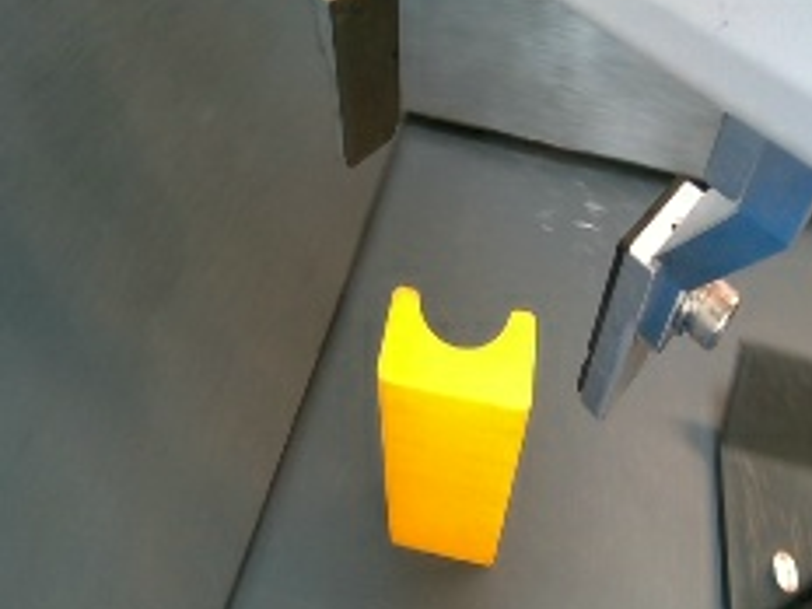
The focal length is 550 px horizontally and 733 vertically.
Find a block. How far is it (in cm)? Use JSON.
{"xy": [453, 421], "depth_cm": 17.6}
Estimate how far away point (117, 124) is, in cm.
22.3
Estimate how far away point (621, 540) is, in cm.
25.3
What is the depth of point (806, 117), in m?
0.060
